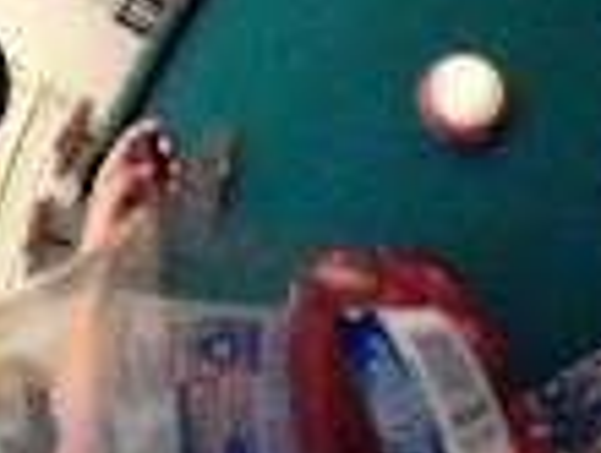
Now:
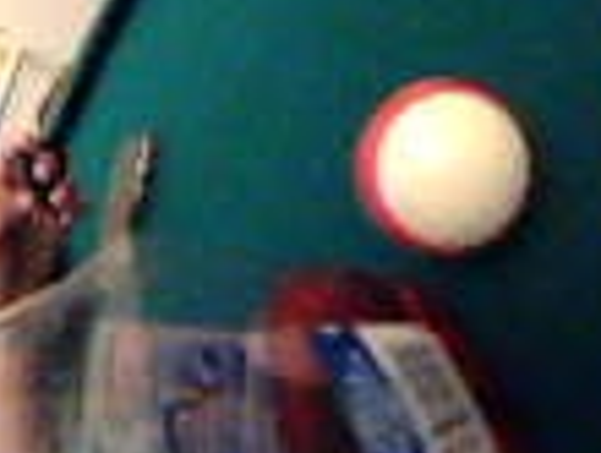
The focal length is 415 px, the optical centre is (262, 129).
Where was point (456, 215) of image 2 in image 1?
[467, 112]
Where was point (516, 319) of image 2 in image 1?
[506, 178]
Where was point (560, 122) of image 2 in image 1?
[518, 77]
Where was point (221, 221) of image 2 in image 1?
[304, 173]
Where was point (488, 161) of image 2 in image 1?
[479, 86]
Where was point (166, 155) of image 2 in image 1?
[244, 141]
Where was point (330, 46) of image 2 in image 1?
[375, 52]
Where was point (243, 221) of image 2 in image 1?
[322, 169]
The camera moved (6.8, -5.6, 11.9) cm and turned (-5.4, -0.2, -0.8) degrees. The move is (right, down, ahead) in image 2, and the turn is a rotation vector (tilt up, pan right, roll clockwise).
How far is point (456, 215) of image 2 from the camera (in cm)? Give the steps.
Same point in image 1: (467, 112)
Lens distortion: too large to triangulate
Estimated depth: about 11.3 cm
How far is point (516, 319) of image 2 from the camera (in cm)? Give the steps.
Same point in image 1: (506, 178)
Lens distortion: too large to triangulate
Estimated depth: about 12.1 cm
